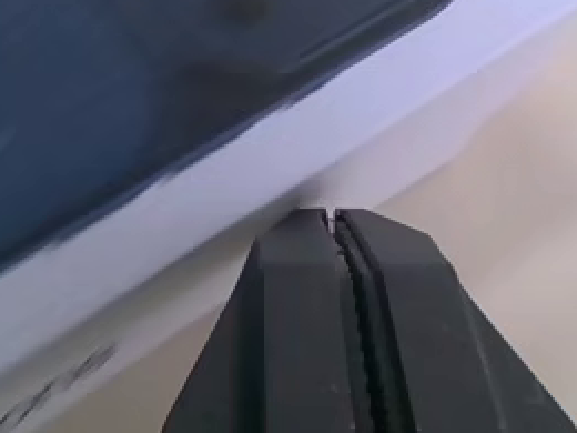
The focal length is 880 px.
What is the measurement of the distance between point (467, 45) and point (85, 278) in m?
0.06

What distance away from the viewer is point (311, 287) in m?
0.08

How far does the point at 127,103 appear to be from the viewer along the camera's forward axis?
9.3 centimetres

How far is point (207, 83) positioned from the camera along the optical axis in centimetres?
9.6

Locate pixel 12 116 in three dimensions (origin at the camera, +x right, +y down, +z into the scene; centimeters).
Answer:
(-2.9, -1.0, 9.0)

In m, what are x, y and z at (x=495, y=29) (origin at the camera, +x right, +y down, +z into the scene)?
(0.027, -0.024, 0.113)

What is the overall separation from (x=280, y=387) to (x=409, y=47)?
57 millimetres

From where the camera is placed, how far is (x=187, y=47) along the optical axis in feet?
0.32

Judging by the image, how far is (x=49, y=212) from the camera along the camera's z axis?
3.55 inches

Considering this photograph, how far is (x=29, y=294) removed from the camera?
0.09 metres

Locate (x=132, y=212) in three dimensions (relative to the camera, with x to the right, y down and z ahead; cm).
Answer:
(-1.6, -0.1, 9.1)

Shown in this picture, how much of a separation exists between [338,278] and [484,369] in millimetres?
16

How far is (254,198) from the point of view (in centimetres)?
9.4

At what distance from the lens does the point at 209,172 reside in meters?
0.09

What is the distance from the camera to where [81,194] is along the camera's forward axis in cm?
9.1

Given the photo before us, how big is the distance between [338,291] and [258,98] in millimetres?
30
